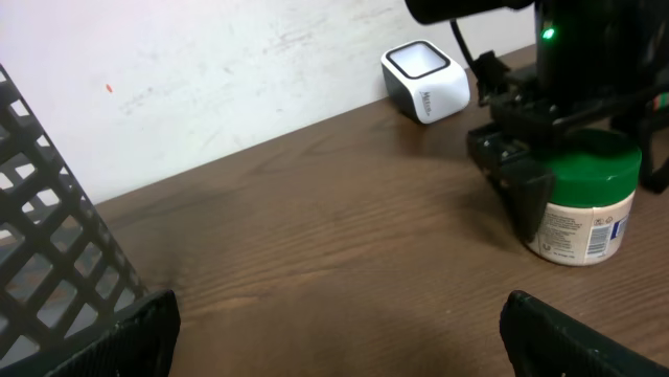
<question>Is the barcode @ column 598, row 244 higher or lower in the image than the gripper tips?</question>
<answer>Higher</answer>
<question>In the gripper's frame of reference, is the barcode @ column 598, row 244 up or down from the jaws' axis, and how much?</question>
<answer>Down by 2.7 inches</answer>
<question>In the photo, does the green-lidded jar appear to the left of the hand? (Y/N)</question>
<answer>N</answer>
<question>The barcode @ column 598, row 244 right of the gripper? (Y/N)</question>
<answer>Y</answer>
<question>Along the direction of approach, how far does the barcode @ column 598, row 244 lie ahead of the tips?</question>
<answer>About 5.0 inches</answer>
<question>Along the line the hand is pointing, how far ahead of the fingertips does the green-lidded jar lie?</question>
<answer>About 5.2 inches</answer>
